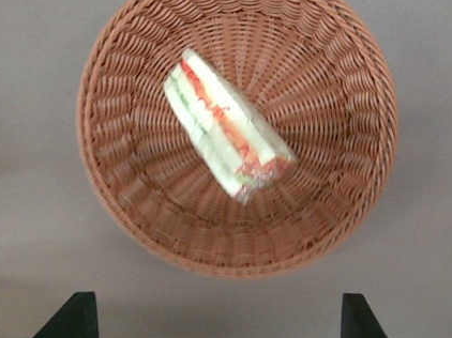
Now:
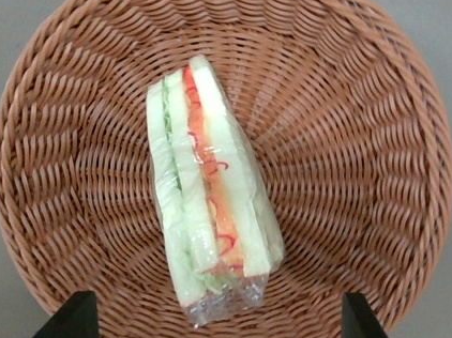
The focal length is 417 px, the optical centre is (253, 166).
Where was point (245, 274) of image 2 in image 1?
[262, 162]
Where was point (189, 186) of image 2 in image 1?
[210, 129]
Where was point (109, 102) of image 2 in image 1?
[142, 105]
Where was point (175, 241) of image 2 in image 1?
[214, 162]
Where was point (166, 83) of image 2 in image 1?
[173, 76]
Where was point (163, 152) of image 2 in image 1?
[188, 118]
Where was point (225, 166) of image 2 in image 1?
[227, 108]
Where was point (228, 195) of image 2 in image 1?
[235, 124]
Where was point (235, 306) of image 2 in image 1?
[265, 187]
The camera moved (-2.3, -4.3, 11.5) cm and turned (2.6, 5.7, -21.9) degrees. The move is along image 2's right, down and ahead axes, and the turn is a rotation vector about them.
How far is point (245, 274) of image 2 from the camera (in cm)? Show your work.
Same point in image 1: (262, 162)
Lens distortion: small
Without the rotation = (262, 162) rotated by (-2.6, -5.7, 21.9) degrees = (219, 176)
Disparity in y = 176 - 274 = -98 px
Pixels from centre = 176 - 166 = 10 px
Depth = (focal length * move down - pixels from centre * move ahead) / disparity = (417 * (-4.3) - 10 * 11.5) / (-98) = (-1793.1 - 115) / (-98) = -1908.1 / (-98) = 19.5 cm
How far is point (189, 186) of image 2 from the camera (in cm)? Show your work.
Same point in image 1: (210, 129)
Lens distortion: small
Without the rotation = (210, 129) rotated by (-2.6, -5.7, 21.9) degrees = (182, 126)
Disparity in y = 126 - 186 = -60 px
Pixels from centre = 126 - 166 = -40 px
Depth = (focal length * move down - pixels from centre * move ahead) / disparity = (417 * (-4.3) - (-40) * 11.5) / (-60) = (-1793.1 - (-460)) / (-60) = -1333.1 / (-60) = 22.2 cm
